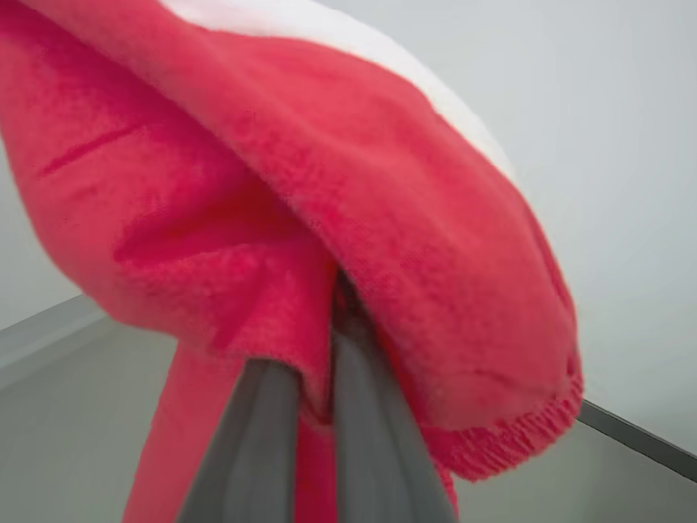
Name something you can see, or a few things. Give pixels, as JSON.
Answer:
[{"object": "garment", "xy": [264, 160]}]

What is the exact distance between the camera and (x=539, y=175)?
611 mm

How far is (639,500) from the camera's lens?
602mm

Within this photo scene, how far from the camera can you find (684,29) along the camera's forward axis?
47.8 cm

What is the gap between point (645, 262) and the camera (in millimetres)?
559

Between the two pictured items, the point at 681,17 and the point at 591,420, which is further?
the point at 591,420

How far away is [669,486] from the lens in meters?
0.615

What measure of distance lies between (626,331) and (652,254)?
0.114m

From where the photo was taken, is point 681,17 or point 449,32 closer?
point 681,17

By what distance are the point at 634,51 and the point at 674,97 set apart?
0.070 metres

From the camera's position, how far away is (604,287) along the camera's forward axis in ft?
1.959

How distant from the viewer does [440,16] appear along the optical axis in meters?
0.638

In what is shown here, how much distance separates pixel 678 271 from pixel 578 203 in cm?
14.2

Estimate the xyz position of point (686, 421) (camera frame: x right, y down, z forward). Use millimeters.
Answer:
(457, 218, 574)

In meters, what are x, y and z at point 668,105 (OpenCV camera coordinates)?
(0.366, -0.179, 0.506)

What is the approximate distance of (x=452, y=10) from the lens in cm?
62.4

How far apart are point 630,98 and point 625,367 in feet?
1.178
